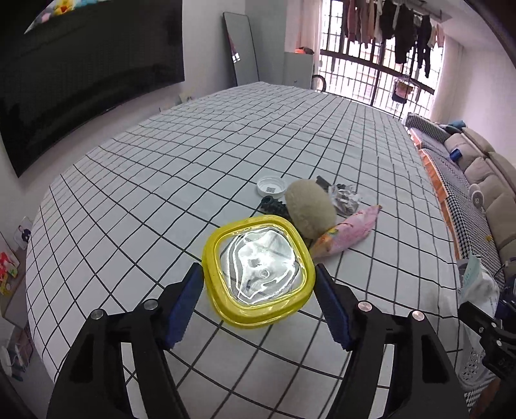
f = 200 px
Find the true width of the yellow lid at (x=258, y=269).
6.3 centimetres
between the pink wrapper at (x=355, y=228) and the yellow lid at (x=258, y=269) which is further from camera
the pink wrapper
